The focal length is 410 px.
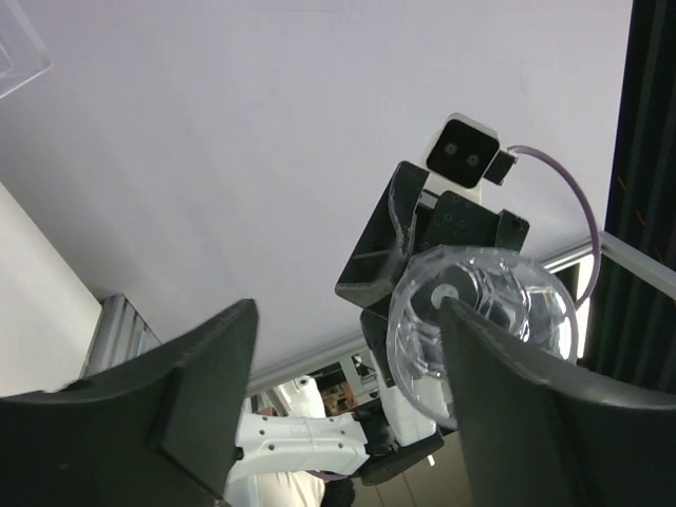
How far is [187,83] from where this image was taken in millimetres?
539

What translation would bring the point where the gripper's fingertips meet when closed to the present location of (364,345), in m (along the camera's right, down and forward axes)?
(0.043, 0.167, 0.691)

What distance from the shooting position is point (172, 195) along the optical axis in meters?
0.612

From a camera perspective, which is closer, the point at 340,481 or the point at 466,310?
the point at 466,310

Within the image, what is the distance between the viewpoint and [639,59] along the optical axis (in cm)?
194.6

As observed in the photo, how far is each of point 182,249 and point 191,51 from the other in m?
0.296

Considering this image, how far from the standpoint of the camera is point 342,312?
81.7 cm

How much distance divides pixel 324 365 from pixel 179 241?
0.386 m

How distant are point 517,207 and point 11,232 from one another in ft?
2.584

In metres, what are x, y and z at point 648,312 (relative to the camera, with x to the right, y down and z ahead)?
(1.948, 0.371, 2.610)

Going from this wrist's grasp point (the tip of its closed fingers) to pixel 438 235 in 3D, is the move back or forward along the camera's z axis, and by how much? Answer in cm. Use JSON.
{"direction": "forward", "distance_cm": 12.7}

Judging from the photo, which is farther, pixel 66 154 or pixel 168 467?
pixel 66 154

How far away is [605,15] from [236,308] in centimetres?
78.3

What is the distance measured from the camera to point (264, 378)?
825mm

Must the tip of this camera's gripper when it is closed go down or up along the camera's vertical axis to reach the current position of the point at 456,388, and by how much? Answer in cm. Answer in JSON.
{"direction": "down", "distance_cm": 1.9}

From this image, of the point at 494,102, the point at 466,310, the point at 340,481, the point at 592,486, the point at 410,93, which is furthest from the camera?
the point at 494,102

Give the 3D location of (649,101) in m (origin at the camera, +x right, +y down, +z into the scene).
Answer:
(1.423, -0.709, 1.899)

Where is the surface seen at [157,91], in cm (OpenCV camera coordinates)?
(-24.2, -21.3, 53.4)

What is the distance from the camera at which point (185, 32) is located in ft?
1.670

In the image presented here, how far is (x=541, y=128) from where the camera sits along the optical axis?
0.715m

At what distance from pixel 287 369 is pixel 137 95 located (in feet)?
1.818

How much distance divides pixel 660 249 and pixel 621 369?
1.175 meters

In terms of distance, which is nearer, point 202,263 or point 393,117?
point 393,117

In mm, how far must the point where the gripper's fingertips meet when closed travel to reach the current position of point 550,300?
102

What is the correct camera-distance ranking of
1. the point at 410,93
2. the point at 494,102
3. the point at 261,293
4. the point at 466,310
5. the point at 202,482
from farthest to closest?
the point at 261,293 > the point at 494,102 > the point at 410,93 > the point at 466,310 > the point at 202,482

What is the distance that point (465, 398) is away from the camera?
0.361 feet

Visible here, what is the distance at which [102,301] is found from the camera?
668mm
